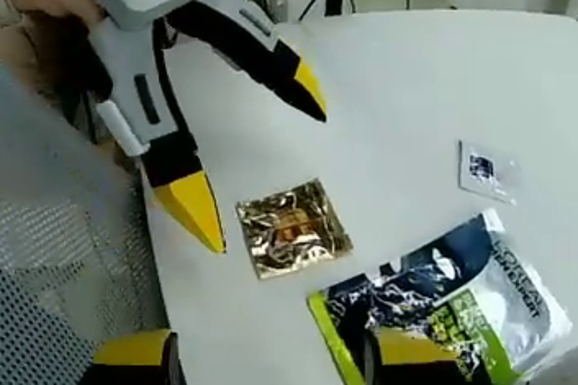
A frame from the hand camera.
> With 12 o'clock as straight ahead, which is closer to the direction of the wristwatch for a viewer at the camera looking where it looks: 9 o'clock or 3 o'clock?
9 o'clock
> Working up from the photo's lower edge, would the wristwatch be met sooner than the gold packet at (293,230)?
no
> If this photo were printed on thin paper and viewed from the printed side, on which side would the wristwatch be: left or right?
left
